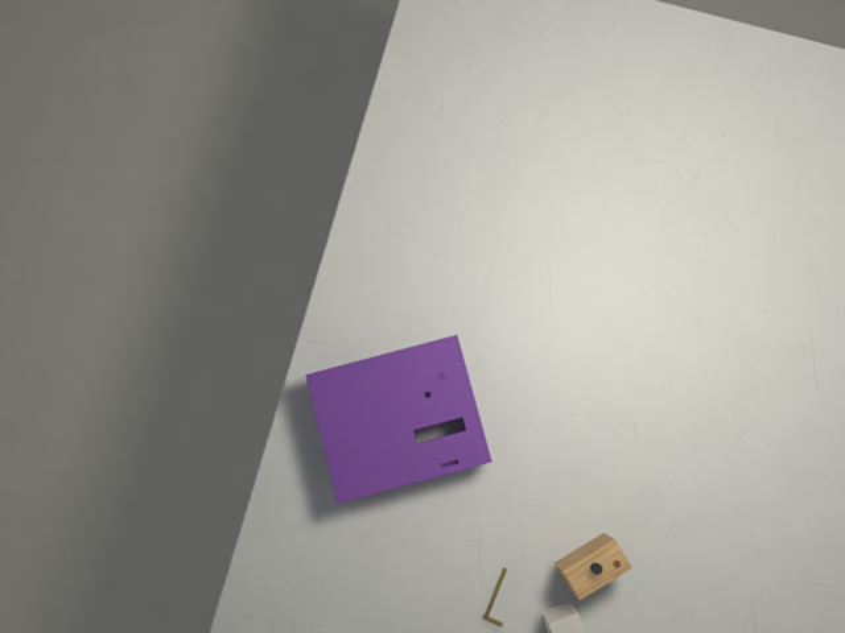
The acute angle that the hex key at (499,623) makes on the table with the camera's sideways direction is 67°.
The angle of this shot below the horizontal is 82°.
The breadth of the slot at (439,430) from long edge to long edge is 1.8 cm.
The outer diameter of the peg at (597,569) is 1.3 cm.
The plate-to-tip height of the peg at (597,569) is 1.2 cm.
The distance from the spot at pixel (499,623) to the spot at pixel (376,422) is 30.7 cm.
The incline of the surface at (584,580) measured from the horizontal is 0°.
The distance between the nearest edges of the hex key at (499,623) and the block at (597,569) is 6.2 cm.
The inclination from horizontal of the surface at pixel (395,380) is 0°.
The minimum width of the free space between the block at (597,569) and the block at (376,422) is 15.8 cm.
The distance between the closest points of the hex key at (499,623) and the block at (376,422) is 13.8 cm.
